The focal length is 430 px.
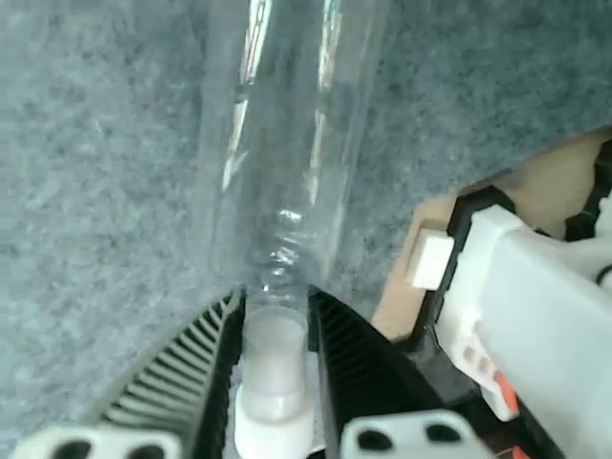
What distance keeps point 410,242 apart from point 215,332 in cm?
8.8

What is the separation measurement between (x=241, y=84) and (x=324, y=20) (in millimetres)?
31

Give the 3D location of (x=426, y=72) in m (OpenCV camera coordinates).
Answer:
(0.038, -0.051, 0.137)

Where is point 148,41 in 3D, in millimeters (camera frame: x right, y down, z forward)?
(-44, -54, 122)

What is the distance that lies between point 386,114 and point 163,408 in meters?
0.107

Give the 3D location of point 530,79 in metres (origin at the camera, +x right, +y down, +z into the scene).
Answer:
(0.074, -0.051, 0.144)

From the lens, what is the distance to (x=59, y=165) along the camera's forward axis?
0.426 feet

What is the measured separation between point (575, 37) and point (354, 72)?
7.5 centimetres

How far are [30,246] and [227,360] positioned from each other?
0.270 feet

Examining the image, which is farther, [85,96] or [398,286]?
[398,286]

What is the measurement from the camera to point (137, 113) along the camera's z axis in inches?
5.02

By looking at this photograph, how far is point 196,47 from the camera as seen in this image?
124 mm

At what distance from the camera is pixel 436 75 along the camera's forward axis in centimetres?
13.8

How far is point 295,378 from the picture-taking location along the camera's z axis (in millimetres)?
122

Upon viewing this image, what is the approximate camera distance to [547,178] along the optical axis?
0.166 metres

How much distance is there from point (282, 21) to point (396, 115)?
0.150 ft

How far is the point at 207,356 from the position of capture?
0.096m

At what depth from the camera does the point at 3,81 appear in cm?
11.9

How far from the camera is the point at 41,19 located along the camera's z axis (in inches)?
4.54

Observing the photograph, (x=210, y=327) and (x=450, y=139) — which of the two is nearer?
(x=210, y=327)
